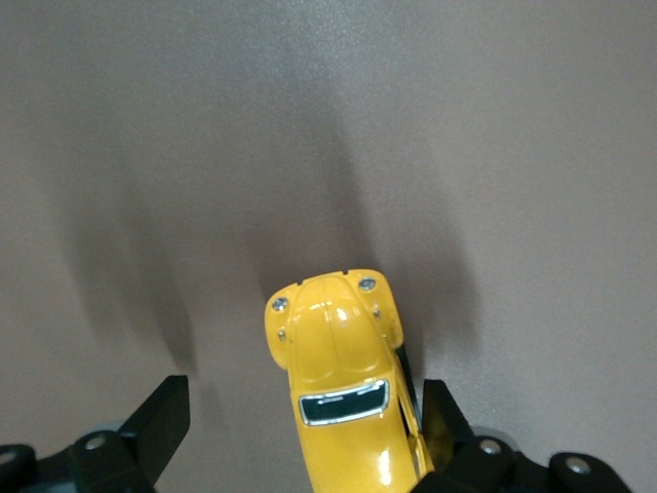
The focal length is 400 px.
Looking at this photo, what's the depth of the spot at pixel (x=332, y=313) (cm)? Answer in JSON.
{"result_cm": 12.8}

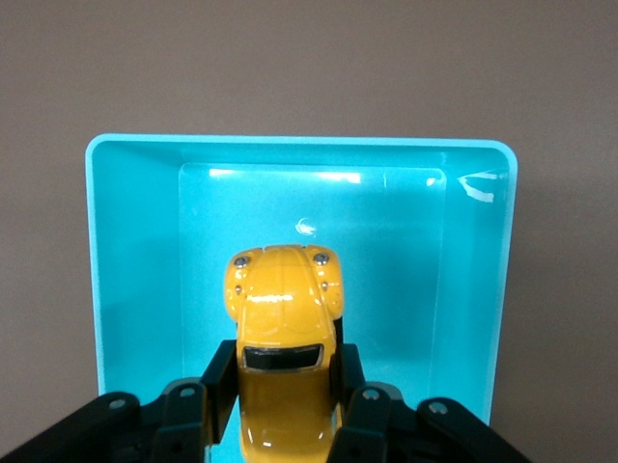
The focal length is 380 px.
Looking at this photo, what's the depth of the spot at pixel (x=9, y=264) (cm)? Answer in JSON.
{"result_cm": 34.5}

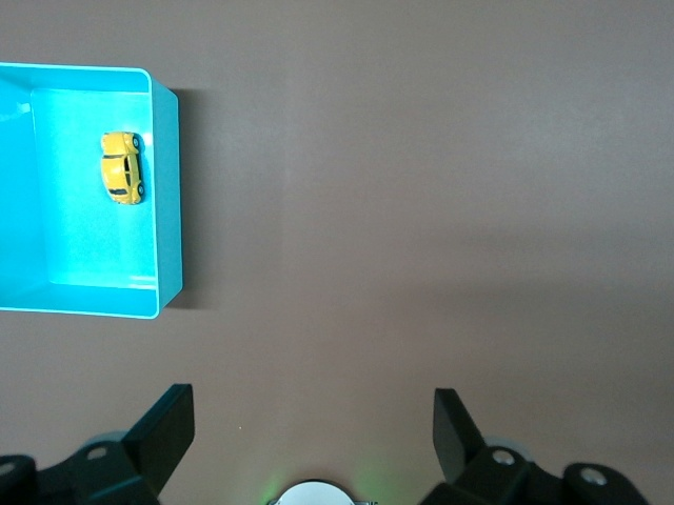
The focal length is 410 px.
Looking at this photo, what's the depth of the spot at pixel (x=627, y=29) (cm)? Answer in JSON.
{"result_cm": 55.2}

